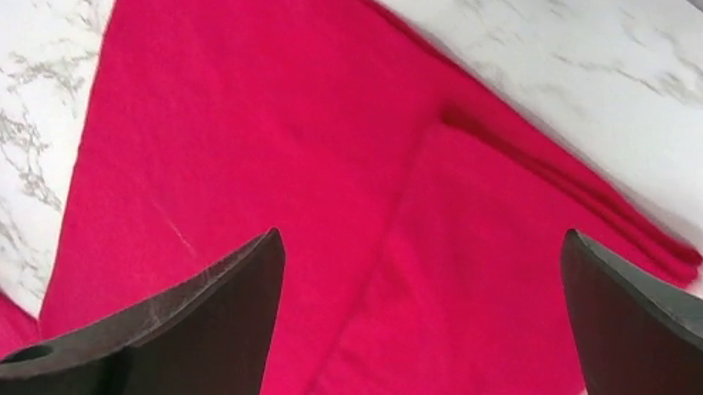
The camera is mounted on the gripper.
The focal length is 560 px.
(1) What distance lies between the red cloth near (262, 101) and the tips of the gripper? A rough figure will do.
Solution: 0.19 meters
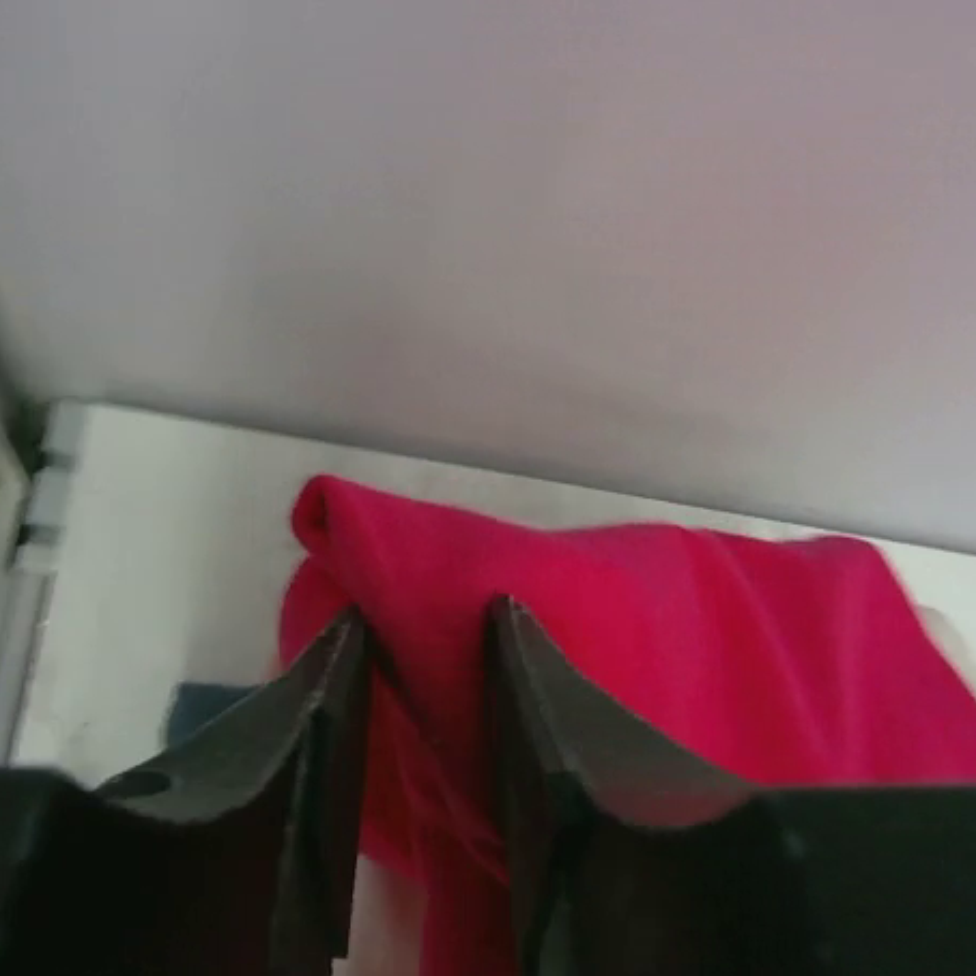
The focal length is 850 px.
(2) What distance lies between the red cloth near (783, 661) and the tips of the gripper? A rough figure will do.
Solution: 0.12 meters
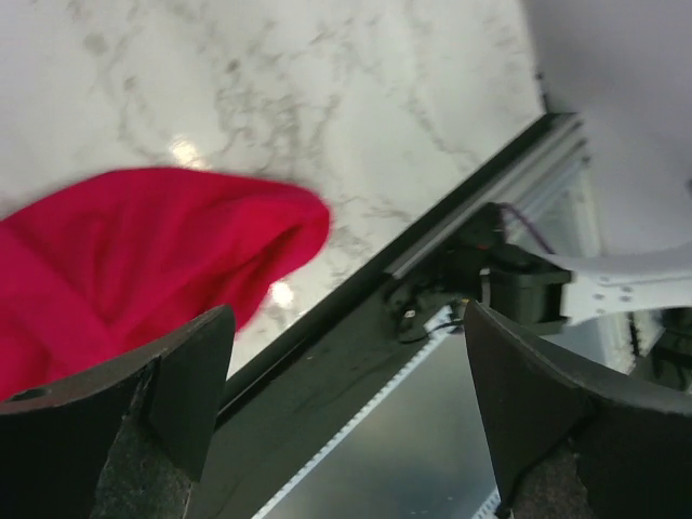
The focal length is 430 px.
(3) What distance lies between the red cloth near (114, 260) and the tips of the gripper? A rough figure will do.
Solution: 0.23 meters
